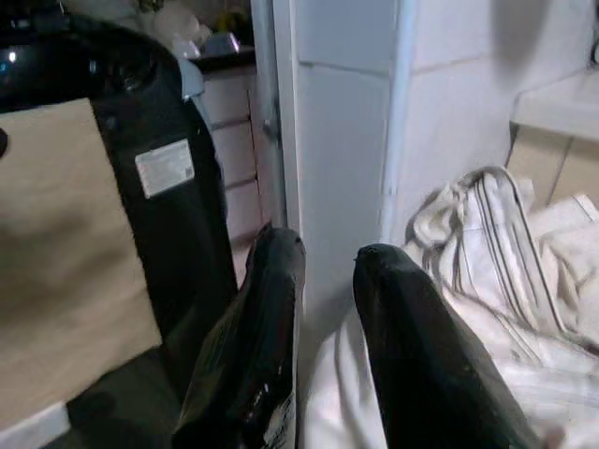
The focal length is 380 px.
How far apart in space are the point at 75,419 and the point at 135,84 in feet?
1.249

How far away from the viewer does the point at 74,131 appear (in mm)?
338

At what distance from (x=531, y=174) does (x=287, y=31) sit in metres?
0.323

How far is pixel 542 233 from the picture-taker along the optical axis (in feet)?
1.128

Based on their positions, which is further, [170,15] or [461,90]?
[170,15]

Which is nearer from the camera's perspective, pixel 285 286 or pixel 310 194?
pixel 285 286

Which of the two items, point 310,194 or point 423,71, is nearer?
point 423,71

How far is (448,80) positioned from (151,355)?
0.463 meters

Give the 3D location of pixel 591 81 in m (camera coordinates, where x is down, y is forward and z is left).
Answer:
(-0.162, 0.433, -0.339)

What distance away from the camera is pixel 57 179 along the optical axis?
0.338 meters

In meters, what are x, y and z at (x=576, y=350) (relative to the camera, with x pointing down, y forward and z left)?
(0.109, 0.317, -0.235)

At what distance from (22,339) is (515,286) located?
1.515 ft

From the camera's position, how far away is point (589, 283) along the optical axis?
1.039 feet

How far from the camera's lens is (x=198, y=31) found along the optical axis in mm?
1076

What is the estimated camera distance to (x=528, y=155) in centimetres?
43.8

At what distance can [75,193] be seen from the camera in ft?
1.152

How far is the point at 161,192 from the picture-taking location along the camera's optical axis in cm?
41.3

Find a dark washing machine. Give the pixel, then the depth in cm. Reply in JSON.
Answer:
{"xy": [159, 169], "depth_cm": 40.4}
